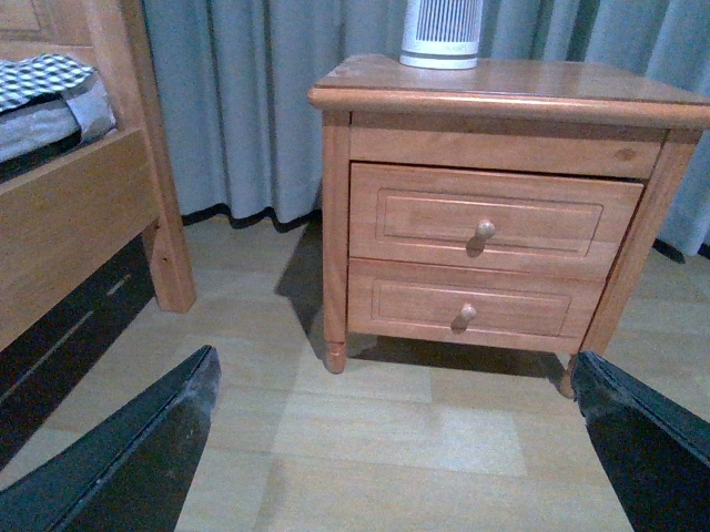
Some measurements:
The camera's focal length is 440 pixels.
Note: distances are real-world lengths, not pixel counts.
Between the spot at pixel <196, 447> and the spot at pixel <264, 185>, the distance is 116.8 centimetres.
Between the spot at pixel <523, 482> and the spot at pixel <87, 109>, the distance is 78.1 centimetres.
Between the spot at pixel <40, 82> and the spot at pixel <279, 371>, the distance is 54.1 centimetres.
In camera coordinates, the spot at pixel <87, 109> has a depth of 59.0 centimetres.
Looking at the spot at pixel <279, 371> and the spot at pixel <264, 185>, the camera sits closer to the spot at pixel <279, 371>.
The distance from the camera to the spot at pixel <401, 300> is 64.9 centimetres.
